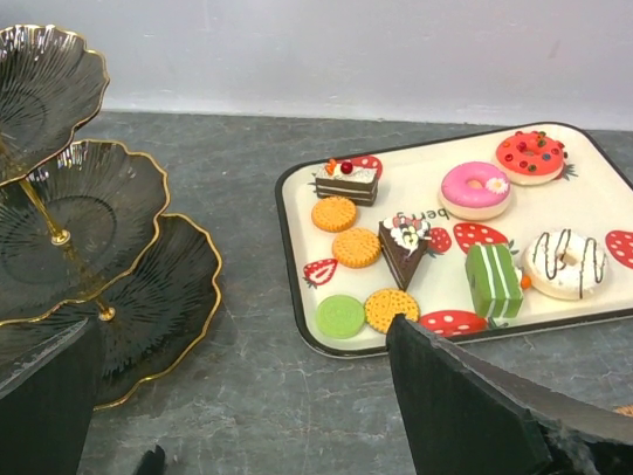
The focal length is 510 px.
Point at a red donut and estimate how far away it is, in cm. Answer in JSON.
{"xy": [530, 153], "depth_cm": 54.0}
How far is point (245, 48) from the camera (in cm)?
66.9
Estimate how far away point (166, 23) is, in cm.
67.5
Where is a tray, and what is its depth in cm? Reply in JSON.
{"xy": [592, 201], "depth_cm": 51.1}
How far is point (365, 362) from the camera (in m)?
0.442
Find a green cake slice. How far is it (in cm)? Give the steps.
Location: (492, 272)
Opposite edges: (486, 244), (502, 318)
Span in the image = √((502 - 486)² + (318 - 244)²) = 76 px
Physical span ≈ 6.8 cm
Depth = focal length × physical span / span in the image = 510 × 6.8 / 76 = 45.6 cm
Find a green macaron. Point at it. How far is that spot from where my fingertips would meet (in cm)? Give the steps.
Where the fingertips would meet: at (244, 330), depth ≈ 15.0 cm
Green macaron: at (341, 315), depth ≈ 46.3 cm
Ahead = object depth - fingertip depth = 46.3 - 15.0 = 31.3 cm
Right of the fingertips ≈ 8.5 cm
Down from the fingertips ≈ 2.2 cm
Straight-line distance = √(ahead² + right² + down²) = √(31.3² + 8.5² + 2.2²) = 32.5 cm
